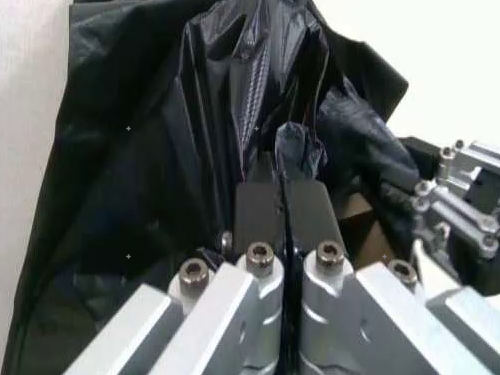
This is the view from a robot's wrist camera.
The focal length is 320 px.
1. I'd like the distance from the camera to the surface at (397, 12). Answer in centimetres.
Somewhere near 37.9 cm.
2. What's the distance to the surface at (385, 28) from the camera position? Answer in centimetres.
Depth: 37.9 cm.
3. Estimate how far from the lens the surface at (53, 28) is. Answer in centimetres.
Looks like 22.8 cm.
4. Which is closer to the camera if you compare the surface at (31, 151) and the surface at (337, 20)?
The closer one is the surface at (31, 151).
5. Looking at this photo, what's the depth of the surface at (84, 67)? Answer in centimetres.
The camera is 19.3 cm from the surface at (84, 67).
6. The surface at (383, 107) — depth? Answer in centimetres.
That's 31.3 cm.
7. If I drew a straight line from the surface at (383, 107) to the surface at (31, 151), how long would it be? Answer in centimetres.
Just about 30.7 cm.
